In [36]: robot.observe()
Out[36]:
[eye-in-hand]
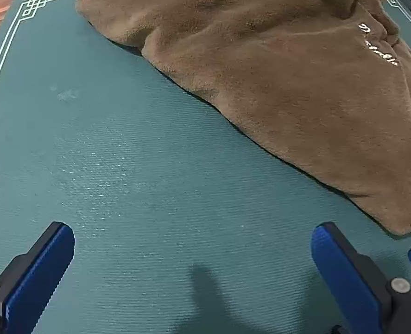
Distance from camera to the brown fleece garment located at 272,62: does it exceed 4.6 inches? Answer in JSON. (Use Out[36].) {"value": true}
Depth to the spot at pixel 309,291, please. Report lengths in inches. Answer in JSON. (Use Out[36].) {"value_in": 7.6}
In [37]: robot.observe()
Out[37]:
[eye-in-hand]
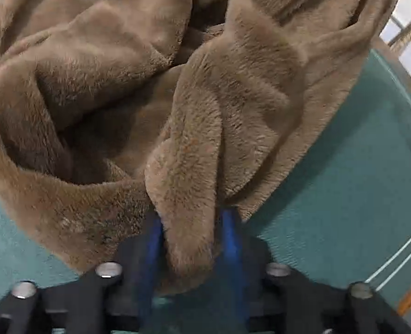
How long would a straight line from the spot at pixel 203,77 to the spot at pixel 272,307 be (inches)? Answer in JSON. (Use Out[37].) {"value_in": 3.7}
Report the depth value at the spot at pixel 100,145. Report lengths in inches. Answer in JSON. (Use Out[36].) {"value_in": 9.4}
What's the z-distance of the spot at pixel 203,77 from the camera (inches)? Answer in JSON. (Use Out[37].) {"value_in": 4.7}
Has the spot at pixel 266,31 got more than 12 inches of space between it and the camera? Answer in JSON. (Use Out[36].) {"value": false}
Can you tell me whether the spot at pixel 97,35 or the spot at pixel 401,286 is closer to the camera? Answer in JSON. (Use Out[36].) {"value": "spot at pixel 401,286"}
